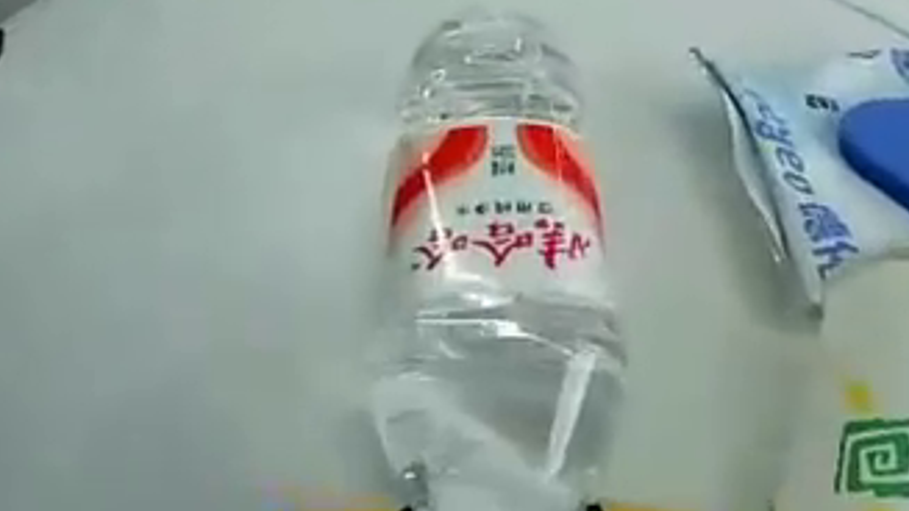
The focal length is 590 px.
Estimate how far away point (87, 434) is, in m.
0.160
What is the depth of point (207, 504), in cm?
14.6
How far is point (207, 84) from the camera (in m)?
0.273
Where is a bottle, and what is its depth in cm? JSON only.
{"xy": [498, 348], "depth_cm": 11.5}
